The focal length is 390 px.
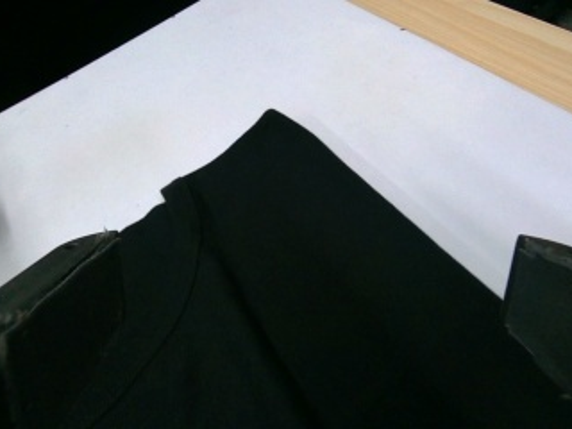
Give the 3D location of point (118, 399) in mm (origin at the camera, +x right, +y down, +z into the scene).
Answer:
(-86, 95, 195)

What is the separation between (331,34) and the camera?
0.333 meters

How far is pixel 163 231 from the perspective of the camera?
25.0 cm

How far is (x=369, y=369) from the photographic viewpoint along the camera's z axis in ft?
0.597

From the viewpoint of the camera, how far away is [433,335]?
0.185 m

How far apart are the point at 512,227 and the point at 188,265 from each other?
0.596ft

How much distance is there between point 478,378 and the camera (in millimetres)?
172

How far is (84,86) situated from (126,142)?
0.107 metres

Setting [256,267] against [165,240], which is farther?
[165,240]

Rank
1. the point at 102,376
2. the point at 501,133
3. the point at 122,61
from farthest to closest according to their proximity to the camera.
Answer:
the point at 122,61 → the point at 501,133 → the point at 102,376

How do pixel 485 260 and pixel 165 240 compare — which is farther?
pixel 165 240

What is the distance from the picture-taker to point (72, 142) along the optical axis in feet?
1.060

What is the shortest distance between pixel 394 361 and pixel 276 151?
0.149 m

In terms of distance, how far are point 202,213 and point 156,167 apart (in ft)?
0.214

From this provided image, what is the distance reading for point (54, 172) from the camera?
306 mm

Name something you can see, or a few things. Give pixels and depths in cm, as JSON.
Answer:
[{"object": "cloth", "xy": [324, 295], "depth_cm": 20.5}]

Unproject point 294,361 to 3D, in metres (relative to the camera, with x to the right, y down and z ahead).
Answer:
(0.004, 0.072, 0.190)

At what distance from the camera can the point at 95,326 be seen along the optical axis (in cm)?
7.4
